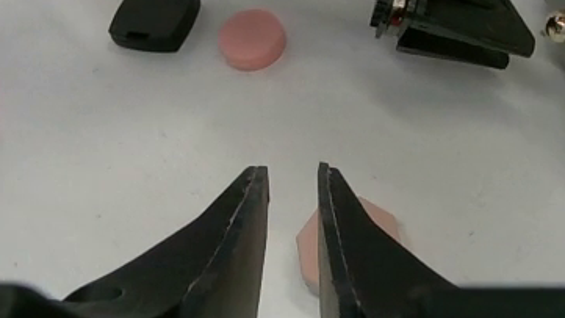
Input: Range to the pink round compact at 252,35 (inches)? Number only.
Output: 20.0
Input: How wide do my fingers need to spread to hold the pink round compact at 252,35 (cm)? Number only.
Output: 5.3
